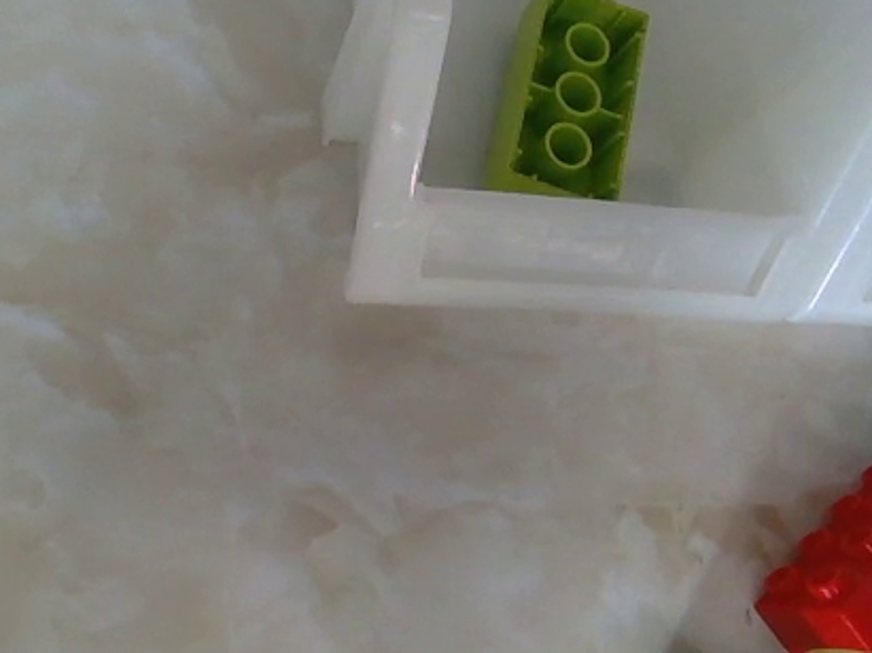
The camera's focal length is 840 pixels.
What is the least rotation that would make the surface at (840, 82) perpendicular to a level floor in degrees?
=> 0
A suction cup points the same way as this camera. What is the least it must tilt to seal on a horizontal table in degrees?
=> 25
